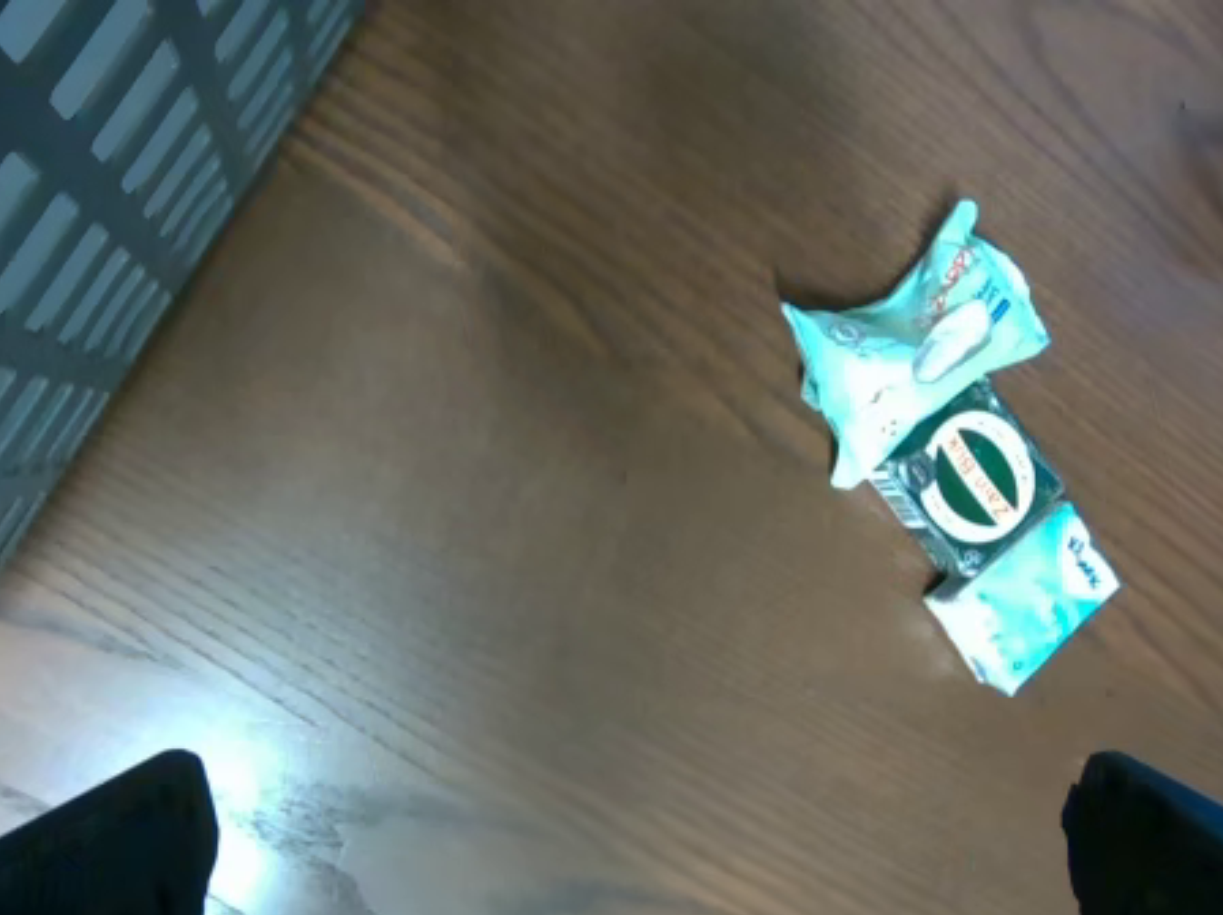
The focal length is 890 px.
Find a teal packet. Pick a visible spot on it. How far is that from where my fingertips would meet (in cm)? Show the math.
Where the fingertips would meet: at (625, 806), depth ≈ 9.5 cm
Teal packet: at (894, 352), depth ≈ 35.1 cm
Ahead = object depth - fingertip depth = 35.1 - 9.5 = 25.6 cm
Right of the fingertips ≈ 10.4 cm
Down from the fingertips ≈ -8.9 cm
Straight-line distance = sqrt(ahead^2 + right^2 + down^2) = sqrt(25.6^2 + 10.4^2 + (-8.9)^2) = 29.0 cm
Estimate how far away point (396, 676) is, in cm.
34.3
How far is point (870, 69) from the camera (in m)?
0.39
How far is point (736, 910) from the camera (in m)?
0.38
